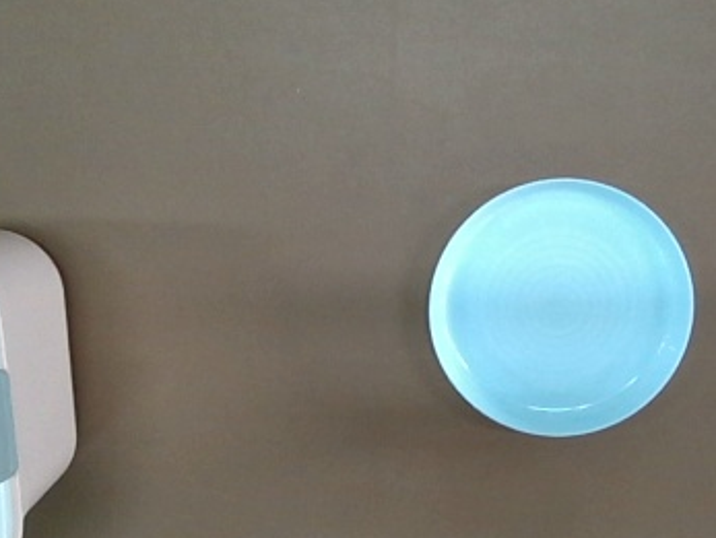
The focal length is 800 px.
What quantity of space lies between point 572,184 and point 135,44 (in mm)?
314

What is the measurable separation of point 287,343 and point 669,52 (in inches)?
13.22

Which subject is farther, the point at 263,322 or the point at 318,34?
the point at 263,322

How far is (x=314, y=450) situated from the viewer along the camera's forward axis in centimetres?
60.5

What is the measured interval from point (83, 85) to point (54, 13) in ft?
0.16

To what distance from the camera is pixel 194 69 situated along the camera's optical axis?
56.9cm

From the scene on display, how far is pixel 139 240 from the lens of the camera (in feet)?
1.95

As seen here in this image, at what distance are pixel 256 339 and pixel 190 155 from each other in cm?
13.8

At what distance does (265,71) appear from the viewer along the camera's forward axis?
1.848 ft

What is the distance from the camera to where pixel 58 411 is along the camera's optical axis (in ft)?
1.89

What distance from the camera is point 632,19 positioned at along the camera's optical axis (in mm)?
527

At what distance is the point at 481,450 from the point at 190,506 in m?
0.23

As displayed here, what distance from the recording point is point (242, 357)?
600 mm

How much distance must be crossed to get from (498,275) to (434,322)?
57mm

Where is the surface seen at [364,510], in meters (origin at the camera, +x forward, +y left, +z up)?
(0.609, -0.005, -0.186)

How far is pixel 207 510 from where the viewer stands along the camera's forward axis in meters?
0.62

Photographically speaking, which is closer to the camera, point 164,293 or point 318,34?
point 318,34

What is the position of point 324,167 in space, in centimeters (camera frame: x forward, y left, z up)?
(56.9, 2.2, 7.0)

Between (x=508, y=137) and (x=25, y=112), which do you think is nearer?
(x=508, y=137)

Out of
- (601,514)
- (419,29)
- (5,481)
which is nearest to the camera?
(5,481)

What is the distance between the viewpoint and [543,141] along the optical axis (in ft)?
1.80

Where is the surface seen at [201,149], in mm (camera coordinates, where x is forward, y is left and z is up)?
(578, 108, 83)

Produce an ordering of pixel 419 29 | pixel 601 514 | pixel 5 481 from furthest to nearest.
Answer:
pixel 601 514, pixel 419 29, pixel 5 481
